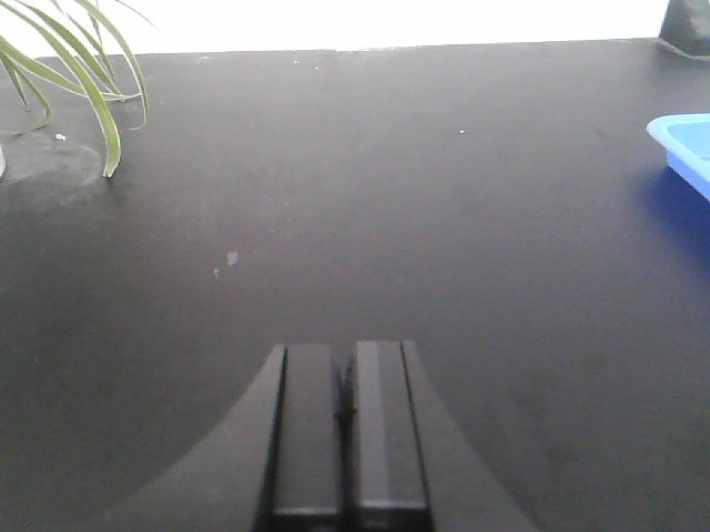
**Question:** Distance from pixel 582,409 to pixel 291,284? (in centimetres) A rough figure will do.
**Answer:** The distance is about 18 cm.

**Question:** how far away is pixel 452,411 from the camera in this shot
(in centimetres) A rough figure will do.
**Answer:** I'd say 27 cm.

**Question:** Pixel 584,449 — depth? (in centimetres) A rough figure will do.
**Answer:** The depth is 25 cm.

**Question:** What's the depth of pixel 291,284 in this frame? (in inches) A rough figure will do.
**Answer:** It's 14 in away.

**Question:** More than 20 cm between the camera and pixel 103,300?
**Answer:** yes

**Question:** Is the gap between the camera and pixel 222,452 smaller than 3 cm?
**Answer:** no

